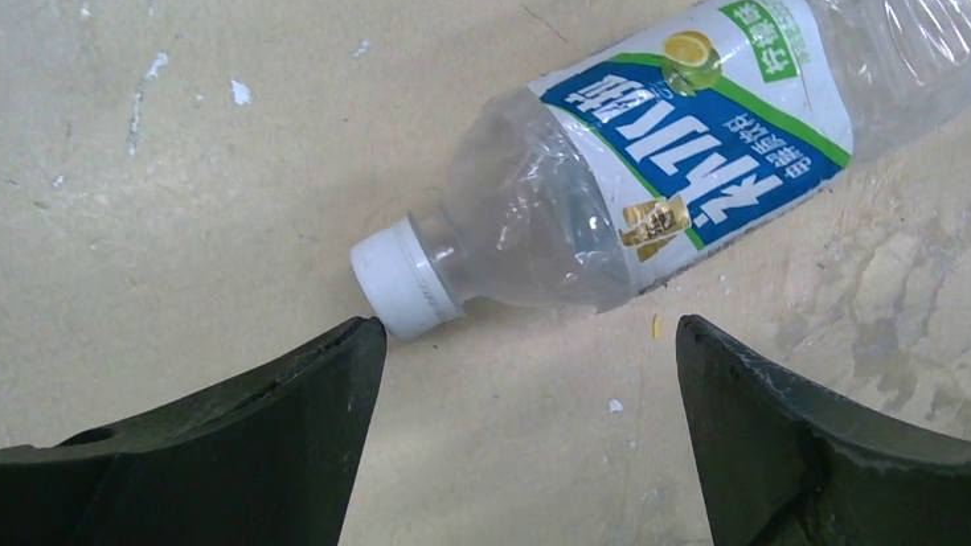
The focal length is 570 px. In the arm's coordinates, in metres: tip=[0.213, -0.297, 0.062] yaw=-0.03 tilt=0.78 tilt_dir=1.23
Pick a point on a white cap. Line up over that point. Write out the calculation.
White cap: pixel (410, 300)
Spot straight below the gripper: (492, 288)
Gap right in the image ≈ -0.029 m
Gap up in the image ≈ 0.008 m, after correcting for the viewing angle (in raw pixels, the point is below the landing spot)
Image right, in the arm's axes = (cos(yaw), sin(yaw)) = (cos(-0.03), sin(-0.03)) = (1.000, -0.030)
Image up, in the arm's axes = (-sin(yaw), cos(yaw)) = (0.030, 1.000)
Move = gap right × image right + gap up × image up = -0.029 × (1.000, -0.030) + 0.008 × (0.030, 1.000) = (-0.029, 0.009) m
Target = tip + move = (0.213, -0.297) + (-0.029, 0.009) = (0.184, -0.288) m
Length of the move = √((-0.029)² + 0.009²) = 0.030 m
Lined up already (within 0.02 m)? 0.030 ≥ 0.02, so no
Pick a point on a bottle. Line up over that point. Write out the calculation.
Bottle: pixel (625, 163)
Spot straight below the gripper: (492, 288)
Gap right in the image ≈ 0.019 m
Gap up in the image ≈ 0.042 m
Image right, in the arm's axes = (cos(yaw), sin(yaw)) = (cos(-0.03), sin(-0.03)) = (1.000, -0.030)
Image up, in the arm's axes = (-sin(yaw), cos(yaw)) = (0.030, 1.000)
Move = gap right × image right + gap up × image up = 0.019 × (1.000, -0.030) + 0.042 × (0.030, 1.000) = (0.020, 0.041) m
Target = tip + move = (0.213, -0.297) + (0.020, 0.041) = (0.233, -0.256) m
Length of the move = √(0.020² + 0.041²) = 0.046 m
Lined up already (within 0.02 m)? 0.046 ≥ 0.02, so no
